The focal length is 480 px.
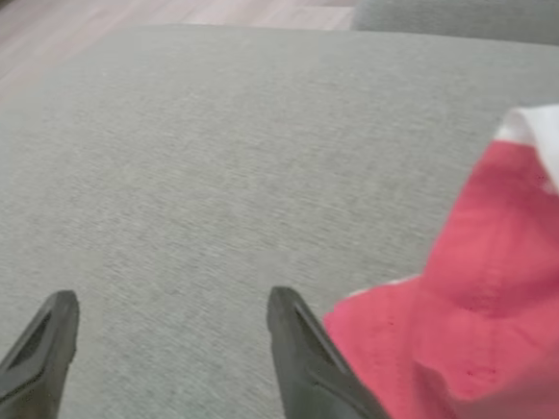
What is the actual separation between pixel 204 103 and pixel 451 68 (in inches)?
5.64

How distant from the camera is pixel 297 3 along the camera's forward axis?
130.0 centimetres

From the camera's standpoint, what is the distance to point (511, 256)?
128 mm

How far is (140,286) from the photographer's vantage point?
20.8 cm

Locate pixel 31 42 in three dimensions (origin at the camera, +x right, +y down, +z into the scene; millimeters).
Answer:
(-828, -574, 1531)

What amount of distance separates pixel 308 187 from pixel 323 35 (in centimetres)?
18.0

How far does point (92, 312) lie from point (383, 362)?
0.436ft

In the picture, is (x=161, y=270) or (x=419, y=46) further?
(x=419, y=46)

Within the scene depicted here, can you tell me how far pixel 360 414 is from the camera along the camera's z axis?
7.5 cm

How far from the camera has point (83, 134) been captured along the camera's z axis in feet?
1.050

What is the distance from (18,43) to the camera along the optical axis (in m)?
1.556

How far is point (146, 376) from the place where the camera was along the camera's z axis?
0.174 m

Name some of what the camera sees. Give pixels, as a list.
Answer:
- garment (558,343)

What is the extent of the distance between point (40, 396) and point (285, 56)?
1.029ft

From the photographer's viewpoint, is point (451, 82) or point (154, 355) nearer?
point (154, 355)

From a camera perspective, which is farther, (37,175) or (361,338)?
(37,175)

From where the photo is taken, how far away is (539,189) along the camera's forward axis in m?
0.132

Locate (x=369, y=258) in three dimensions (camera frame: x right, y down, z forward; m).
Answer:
(0.035, 0.020, 0.200)
